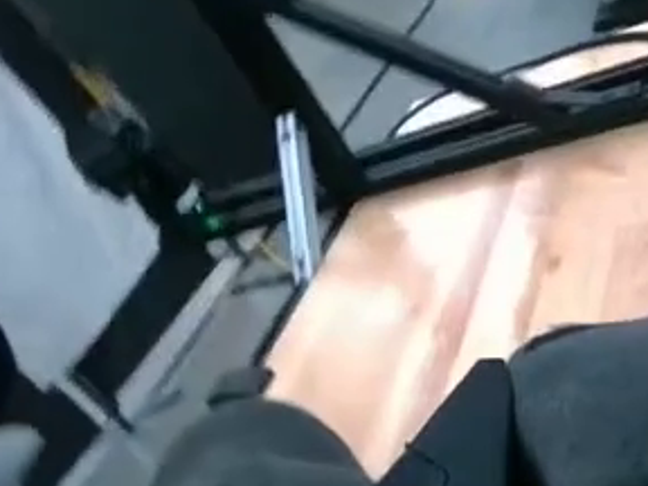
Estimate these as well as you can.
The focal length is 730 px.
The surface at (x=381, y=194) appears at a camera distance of 71.6cm.
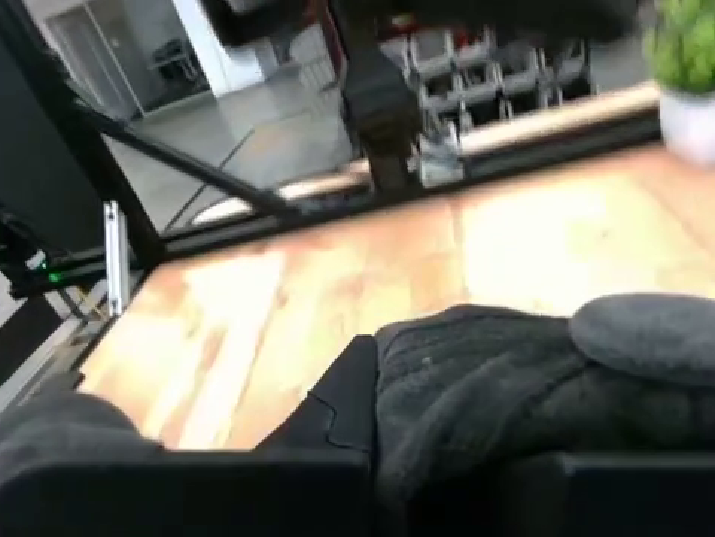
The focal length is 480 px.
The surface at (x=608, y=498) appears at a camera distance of 3.5cm.
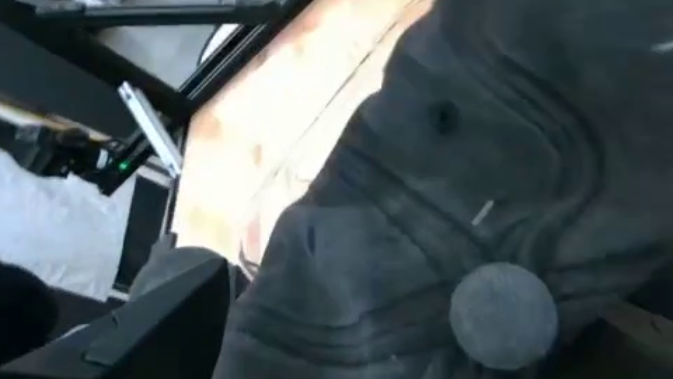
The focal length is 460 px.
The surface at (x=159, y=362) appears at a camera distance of 6.9cm.
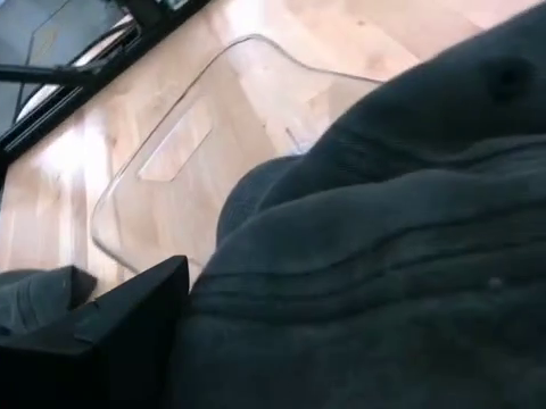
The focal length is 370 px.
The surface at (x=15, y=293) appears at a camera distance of 31.9cm.
